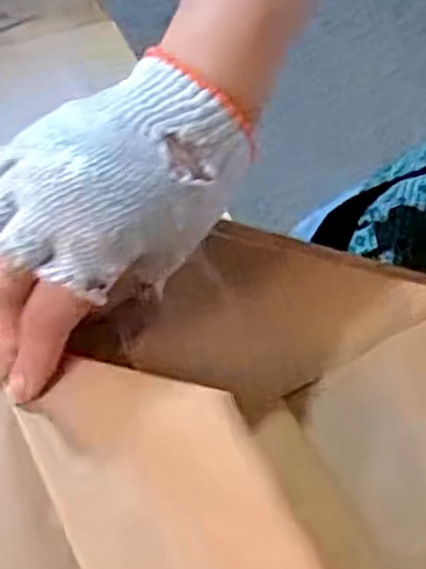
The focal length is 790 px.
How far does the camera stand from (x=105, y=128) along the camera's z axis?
28.1 centimetres

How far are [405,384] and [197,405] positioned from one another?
91 mm

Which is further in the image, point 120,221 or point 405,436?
point 405,436

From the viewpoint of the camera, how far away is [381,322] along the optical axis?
0.33 m

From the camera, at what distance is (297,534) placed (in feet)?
0.85

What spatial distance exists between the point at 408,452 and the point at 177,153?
146 mm

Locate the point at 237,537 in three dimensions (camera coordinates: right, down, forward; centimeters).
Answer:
(0.8, 8.2, 26.8)

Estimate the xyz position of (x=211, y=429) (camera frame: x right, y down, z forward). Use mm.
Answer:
(-1, 50, 281)

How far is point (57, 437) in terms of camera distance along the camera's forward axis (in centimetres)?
30.8

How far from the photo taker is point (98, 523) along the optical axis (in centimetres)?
29.3

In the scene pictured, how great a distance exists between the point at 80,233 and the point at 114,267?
17mm

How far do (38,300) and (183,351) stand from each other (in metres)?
0.07

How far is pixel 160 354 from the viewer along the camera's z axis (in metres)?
0.32

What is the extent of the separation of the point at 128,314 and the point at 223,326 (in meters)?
0.04

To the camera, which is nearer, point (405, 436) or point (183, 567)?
point (183, 567)

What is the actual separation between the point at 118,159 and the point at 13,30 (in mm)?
167

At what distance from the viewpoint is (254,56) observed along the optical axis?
317 mm

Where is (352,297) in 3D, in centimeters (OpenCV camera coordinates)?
(5.7, 0.5, 33.1)

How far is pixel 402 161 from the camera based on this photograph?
48.4 cm

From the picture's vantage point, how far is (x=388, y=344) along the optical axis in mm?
327
